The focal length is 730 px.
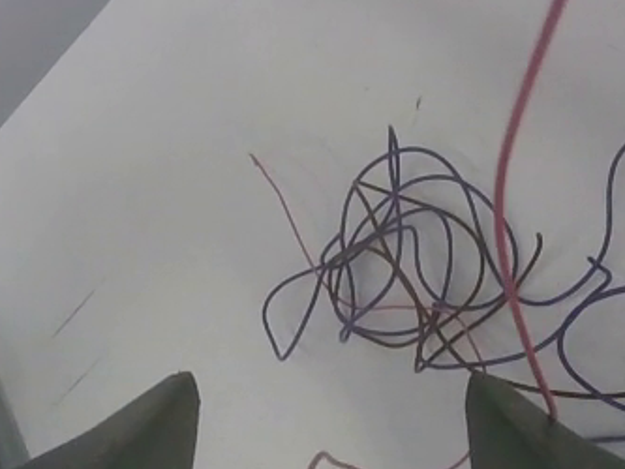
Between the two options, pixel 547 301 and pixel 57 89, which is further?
pixel 57 89

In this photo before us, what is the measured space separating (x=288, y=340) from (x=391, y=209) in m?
0.075

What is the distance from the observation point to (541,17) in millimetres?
339

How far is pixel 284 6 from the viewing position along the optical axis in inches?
17.34

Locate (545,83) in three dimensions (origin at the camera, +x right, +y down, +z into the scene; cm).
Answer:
(10.1, -6.5, 32.1)

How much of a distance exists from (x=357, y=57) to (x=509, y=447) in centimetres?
30.1

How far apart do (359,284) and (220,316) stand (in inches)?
3.01

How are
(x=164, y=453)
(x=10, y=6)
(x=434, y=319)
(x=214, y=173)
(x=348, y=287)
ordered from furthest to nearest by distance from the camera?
(x=10, y=6) → (x=214, y=173) → (x=348, y=287) → (x=434, y=319) → (x=164, y=453)

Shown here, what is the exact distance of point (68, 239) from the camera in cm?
45.2

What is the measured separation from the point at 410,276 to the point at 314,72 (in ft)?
0.468

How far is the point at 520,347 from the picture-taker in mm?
272

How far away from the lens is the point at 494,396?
0.130 m

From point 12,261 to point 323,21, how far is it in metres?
0.247

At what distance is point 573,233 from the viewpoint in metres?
0.282

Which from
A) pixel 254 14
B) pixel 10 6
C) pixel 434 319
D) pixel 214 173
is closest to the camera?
pixel 434 319

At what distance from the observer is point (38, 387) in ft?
1.335

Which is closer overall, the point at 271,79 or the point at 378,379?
the point at 378,379

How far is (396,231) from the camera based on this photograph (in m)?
0.326

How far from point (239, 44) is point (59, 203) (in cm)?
15.2

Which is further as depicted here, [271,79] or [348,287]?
[271,79]

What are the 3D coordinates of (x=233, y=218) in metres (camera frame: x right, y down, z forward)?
(-0.040, -0.007, 0.384)

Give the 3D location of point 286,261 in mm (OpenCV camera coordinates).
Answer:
(-12, 14, 352)

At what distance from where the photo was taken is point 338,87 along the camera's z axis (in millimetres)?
387
